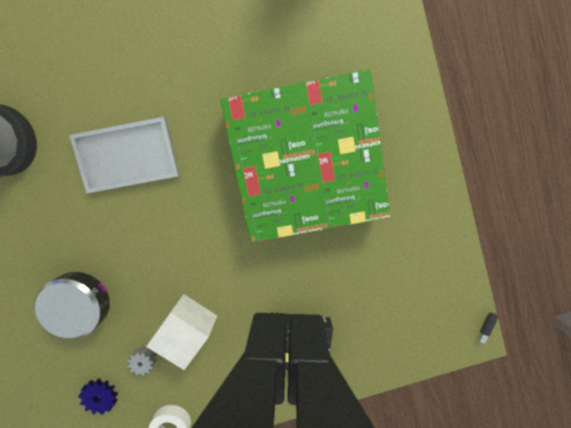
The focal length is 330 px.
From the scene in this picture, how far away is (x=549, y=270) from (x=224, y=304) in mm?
1371

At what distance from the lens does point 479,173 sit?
1.20 meters

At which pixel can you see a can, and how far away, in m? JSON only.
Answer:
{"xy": [71, 305], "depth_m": 0.428}

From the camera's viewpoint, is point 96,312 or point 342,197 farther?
point 96,312

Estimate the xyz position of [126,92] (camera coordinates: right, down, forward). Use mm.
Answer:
(-199, -152, 413)

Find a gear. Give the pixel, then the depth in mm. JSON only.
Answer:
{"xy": [142, 360], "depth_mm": 461}

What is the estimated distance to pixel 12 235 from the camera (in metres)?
0.45

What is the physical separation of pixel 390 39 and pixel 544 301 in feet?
4.53

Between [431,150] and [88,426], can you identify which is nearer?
[431,150]

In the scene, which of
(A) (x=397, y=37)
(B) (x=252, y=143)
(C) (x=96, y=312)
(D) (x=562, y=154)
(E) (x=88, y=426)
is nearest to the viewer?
(B) (x=252, y=143)

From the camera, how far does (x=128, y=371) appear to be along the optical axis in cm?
48.5

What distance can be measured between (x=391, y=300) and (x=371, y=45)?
337 mm

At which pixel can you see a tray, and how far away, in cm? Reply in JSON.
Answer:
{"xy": [125, 154], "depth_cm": 42.4}

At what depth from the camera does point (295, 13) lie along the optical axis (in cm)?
39.7

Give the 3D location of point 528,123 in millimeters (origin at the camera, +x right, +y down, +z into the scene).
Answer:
(863, -321, 1172)

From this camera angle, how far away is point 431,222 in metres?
0.45

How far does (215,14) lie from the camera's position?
397 millimetres

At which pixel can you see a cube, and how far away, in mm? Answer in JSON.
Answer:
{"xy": [183, 332], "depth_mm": 412}

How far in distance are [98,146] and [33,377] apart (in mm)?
358

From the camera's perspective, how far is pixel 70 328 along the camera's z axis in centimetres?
43.4

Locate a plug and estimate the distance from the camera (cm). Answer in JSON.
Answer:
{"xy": [487, 327], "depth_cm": 46.4}

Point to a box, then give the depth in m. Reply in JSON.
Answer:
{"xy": [308, 156], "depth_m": 0.373}

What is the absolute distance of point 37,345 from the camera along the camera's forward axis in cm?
47.6
